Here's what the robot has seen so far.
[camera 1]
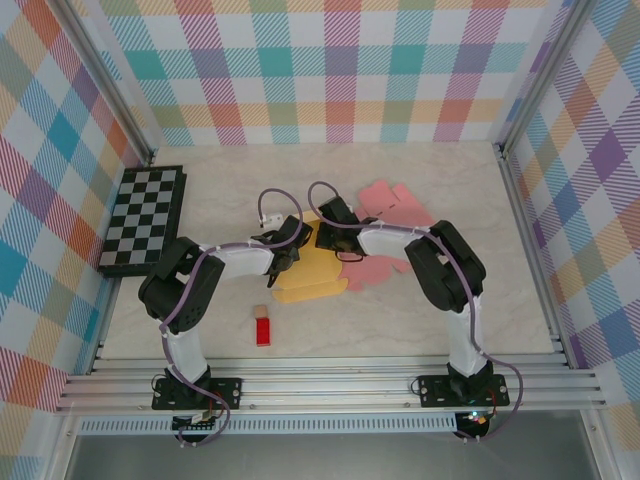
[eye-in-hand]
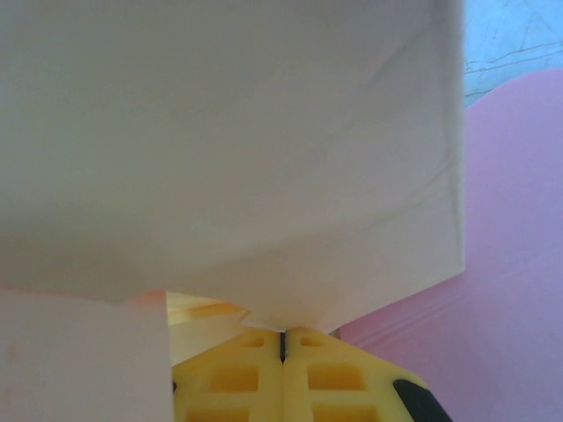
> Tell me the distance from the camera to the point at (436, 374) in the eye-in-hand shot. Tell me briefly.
Estimated at 0.086m.
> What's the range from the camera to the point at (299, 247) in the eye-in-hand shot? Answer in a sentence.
The depth is 0.072m.
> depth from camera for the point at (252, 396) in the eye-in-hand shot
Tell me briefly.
Depth: 0.058m.
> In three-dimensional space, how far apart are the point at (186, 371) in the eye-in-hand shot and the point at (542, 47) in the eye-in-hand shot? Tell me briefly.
Just about 0.108m.
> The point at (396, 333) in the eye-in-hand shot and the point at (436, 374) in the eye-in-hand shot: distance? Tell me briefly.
approx 0.013m
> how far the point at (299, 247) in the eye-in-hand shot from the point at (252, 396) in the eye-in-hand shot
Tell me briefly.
About 0.029m.
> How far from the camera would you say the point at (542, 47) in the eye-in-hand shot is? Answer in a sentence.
I'd estimate 0.082m.
